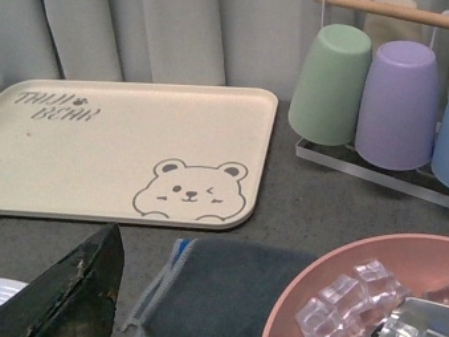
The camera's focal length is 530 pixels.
Operator: Does forward motion of 4 inches put the gripper's fingertips on the far side of the point level with the pink bowl at (x=286, y=323)?
Robot: no
Operator: The purple cup: which way does the pink bowl at (x=286, y=323) have to move to get there, right or left?
Robot: right
Operator: Considering only up and down in the image, which one takes the gripper away from the pink bowl at (x=286, y=323)?
Robot: up
